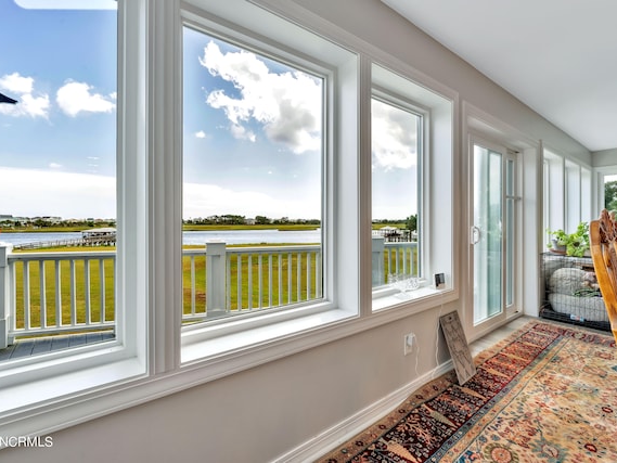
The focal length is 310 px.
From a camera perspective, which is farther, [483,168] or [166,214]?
[483,168]

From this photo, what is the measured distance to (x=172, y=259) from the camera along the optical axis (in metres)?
1.14

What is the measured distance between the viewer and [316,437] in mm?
1579

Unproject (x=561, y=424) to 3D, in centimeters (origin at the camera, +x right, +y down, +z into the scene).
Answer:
(148, 113, 184)

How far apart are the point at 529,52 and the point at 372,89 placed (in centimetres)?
138

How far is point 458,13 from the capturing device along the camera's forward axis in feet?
6.40

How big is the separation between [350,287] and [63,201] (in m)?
1.43

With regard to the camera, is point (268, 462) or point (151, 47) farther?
point (268, 462)

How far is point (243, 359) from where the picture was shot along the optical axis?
4.24 feet

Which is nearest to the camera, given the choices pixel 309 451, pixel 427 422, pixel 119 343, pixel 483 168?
pixel 119 343

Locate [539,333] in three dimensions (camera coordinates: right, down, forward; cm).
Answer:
(245, 108, 332)

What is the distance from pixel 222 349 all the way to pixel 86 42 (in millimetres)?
1301

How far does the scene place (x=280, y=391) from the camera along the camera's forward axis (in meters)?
1.44

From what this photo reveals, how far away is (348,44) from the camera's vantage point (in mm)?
1698

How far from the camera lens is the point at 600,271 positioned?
41.9 inches

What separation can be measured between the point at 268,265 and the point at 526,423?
179 cm

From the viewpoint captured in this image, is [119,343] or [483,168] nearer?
[119,343]

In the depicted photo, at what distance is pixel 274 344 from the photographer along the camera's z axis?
1393mm

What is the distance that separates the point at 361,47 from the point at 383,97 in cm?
52

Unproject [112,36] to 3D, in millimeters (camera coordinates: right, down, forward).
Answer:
(-761, -755, 1175)

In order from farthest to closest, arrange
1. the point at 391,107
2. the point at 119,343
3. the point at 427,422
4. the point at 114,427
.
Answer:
the point at 391,107 → the point at 427,422 → the point at 119,343 → the point at 114,427

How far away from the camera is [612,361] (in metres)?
2.63

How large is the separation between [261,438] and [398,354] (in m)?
1.05
